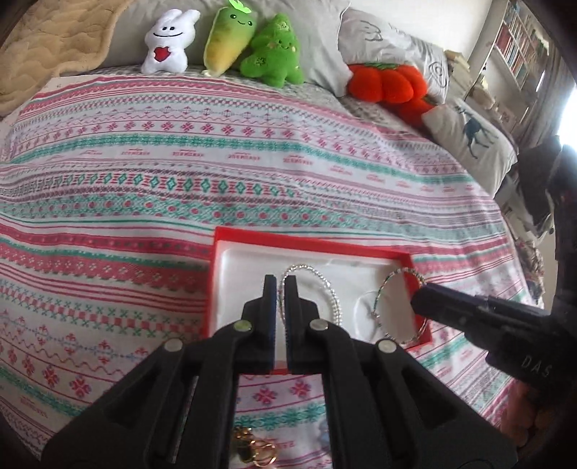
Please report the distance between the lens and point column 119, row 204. 6.5 in
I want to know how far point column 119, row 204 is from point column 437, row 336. 14.7 in
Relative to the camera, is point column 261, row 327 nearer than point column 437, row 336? Yes
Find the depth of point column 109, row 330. 4.4 in
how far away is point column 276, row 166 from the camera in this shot 10.8 in
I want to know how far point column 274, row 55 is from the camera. 15.5 in
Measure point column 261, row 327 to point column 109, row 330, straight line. 4.9 in
